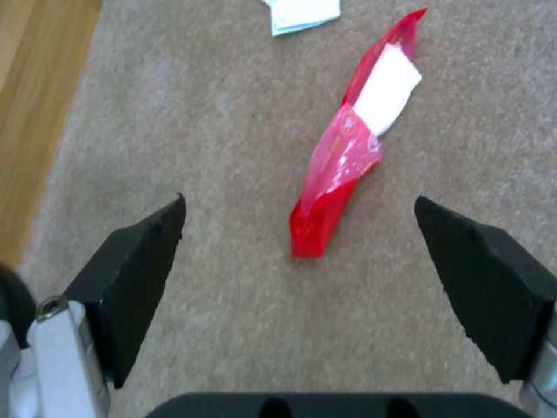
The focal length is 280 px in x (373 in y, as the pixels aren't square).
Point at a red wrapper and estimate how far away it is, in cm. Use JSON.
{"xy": [348, 150], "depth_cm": 27.4}
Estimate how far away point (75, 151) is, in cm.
47.9
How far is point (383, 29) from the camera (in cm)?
32.9
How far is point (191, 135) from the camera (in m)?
0.40
